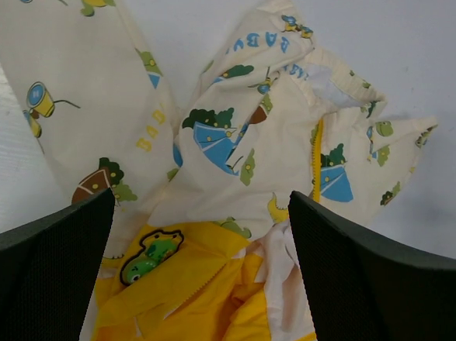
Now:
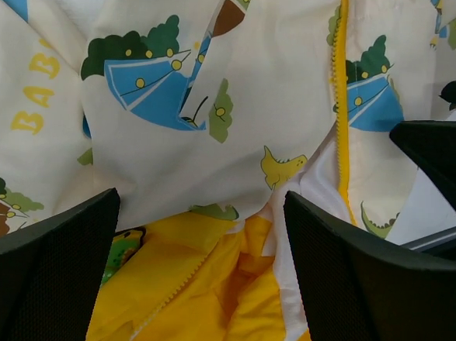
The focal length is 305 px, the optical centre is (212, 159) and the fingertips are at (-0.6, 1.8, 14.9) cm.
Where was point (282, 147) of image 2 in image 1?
[281, 198]
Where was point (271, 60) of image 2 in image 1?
[279, 145]
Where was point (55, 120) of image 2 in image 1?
[158, 147]
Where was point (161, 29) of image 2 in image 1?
[224, 113]
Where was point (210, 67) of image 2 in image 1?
[246, 140]
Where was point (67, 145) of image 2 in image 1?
[162, 163]
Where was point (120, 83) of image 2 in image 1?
[199, 135]
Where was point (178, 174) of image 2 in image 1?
[220, 198]
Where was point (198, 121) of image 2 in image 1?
[235, 169]
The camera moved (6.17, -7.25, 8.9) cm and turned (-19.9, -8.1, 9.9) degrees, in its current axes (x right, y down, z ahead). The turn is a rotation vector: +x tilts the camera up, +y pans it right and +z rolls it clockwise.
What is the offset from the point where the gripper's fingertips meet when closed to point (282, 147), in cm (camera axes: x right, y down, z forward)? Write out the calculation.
Same point in image 1: (281, 198)
Lens distortion: small
Corrected for the turn = (281, 198) rotated by (19.9, 8.1, -9.9) degrees = (327, 73)
Shift in y = 73 - 147 = -74 px
Pixels from centre = 73 - 159 = -86 px
Depth = (focal length * move down - pixels from centre * move ahead) / shift = (305 * (-7.25) - (-86) * 8.9) / (-74) = (-2211.25 - (-765.4)) / (-74) = -1445.85 / (-74) = 19.5 cm
Right of the camera = (x - centre x) * depth / focal length = (282 - 212) * 19.5 / 305 = 4.5 cm
Down from the camera = (y - centre y) * depth / focal length = (147 - 159) * 19.5 / 305 = -0.8 cm
Offset = (right, down, depth) - fingertips = (4.5, -0.8, 19.5) - (-0.6, 1.8, 14.9) = (5.1, -2.6, 4.6) cm
Between the fingers? no
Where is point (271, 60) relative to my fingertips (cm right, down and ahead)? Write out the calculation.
Same point in image 1: (279, 145)
Lens distortion: small
Corrected for the turn = (279, 145) rotated by (19.9, 8.1, -9.9) degrees = (321, 12)
Shift in x = 321 - 271 = 50 px
Pixels from centre = 321 - 212 = 109 px
Depth = (focal length * move right - pixels from centre * move ahead) / shift = (305 * 6.17 - 109 * 8.9) / 50 = (1881.85 - 970.1) / 50 = 911.75 / 50 = 18.2 cm
Right of the camera = (x - centre x) * depth / focal length = (271 - 212) * 18.2 / 305 = 3.5 cm
Down from the camera = (y - centre y) * depth / focal length = (60 - 159) * 18.2 / 305 = -5.9 cm
Offset = (right, down, depth) - fingertips = (3.5, -5.9, 18.2) - (-0.6, 1.8, 14.9) = (4.1, -7.7, 3.3) cm
Between the fingers? no
